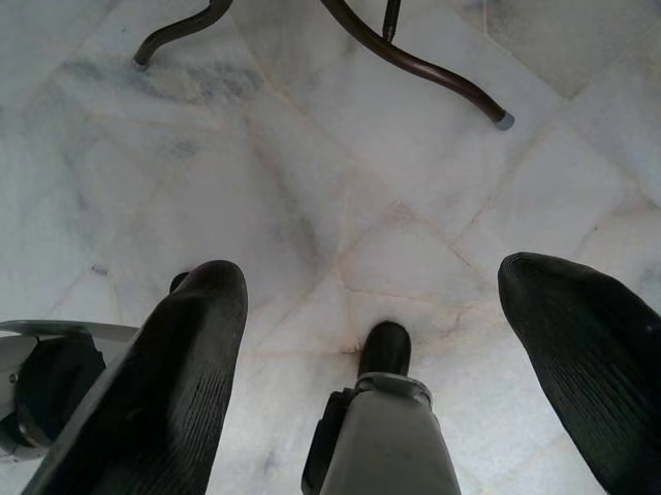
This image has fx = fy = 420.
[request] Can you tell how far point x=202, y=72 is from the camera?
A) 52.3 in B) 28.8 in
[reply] B
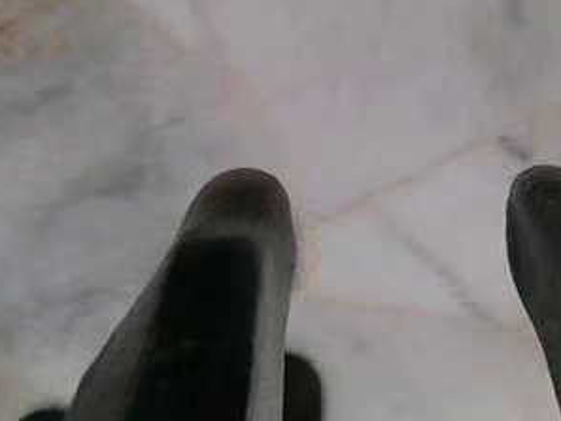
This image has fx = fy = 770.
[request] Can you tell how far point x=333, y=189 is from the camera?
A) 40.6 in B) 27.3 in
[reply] B
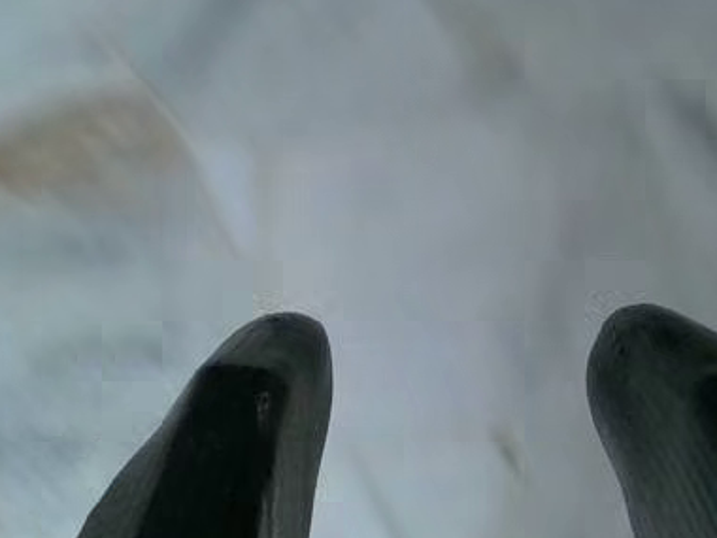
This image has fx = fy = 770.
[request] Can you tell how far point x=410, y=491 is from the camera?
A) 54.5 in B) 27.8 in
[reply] B
